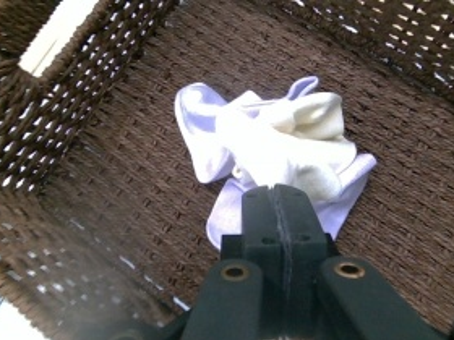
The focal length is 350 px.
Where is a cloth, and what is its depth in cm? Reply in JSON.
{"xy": [279, 138], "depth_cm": 21.1}
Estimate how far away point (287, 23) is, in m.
0.29
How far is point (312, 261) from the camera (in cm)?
7.9
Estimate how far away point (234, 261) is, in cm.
7.5
